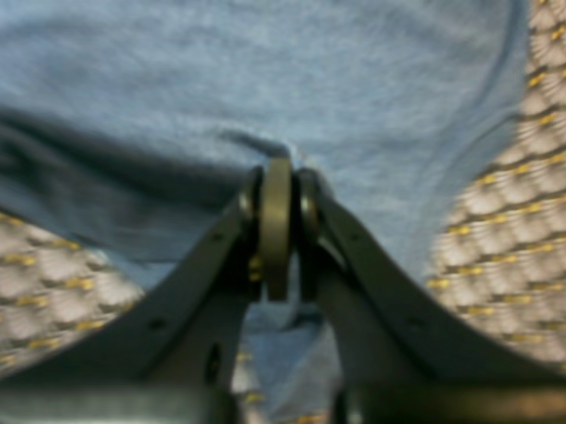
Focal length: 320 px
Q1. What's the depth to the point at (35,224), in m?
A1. around 0.202 metres

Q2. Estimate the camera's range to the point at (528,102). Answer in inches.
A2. around 8.9 inches

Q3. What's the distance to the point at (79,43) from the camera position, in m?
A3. around 0.209 metres

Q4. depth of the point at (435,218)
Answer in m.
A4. around 0.222 metres

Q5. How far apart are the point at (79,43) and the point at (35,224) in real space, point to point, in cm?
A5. around 11.8 centimetres

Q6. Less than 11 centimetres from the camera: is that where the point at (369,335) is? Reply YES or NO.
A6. YES

